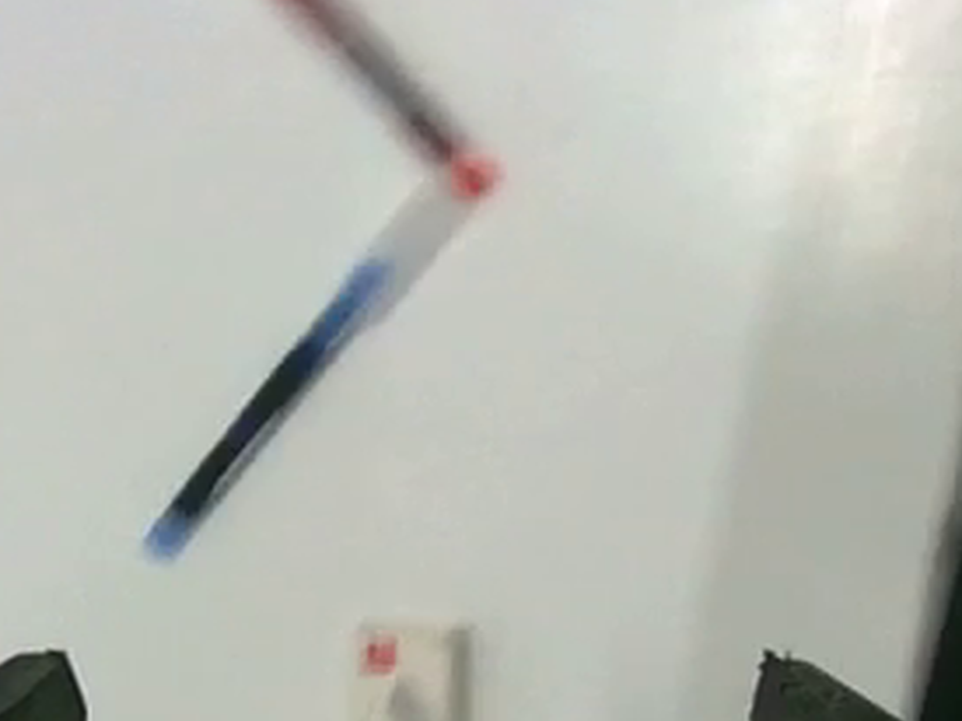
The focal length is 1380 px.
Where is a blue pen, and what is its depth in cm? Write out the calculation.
Location: (432, 218)
Opposite edges: (152, 555), (448, 196)
Size in pixels = √((448 - 152)² + (555 - 196)²) = 465 px
Real size ≈ 14.4 cm
Distance = focal length · real size / size in pixels = 1380 · 14.4 / 465 = 42.7 cm
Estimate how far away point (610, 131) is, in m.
0.37
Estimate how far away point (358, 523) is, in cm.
40.6
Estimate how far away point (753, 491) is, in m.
0.37
